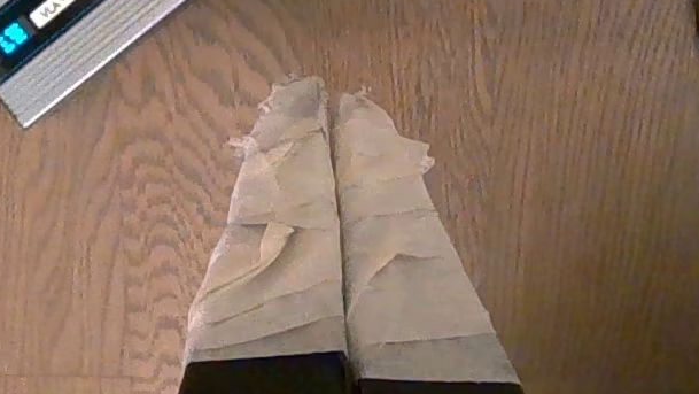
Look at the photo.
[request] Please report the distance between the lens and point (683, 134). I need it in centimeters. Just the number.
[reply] 54.4
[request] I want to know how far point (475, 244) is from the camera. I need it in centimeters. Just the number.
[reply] 55.0
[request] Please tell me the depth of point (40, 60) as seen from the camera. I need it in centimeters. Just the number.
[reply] 43.6
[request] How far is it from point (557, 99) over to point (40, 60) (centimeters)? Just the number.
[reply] 34.4
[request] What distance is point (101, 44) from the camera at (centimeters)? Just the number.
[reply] 43.9
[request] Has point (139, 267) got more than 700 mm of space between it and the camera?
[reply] Nope.
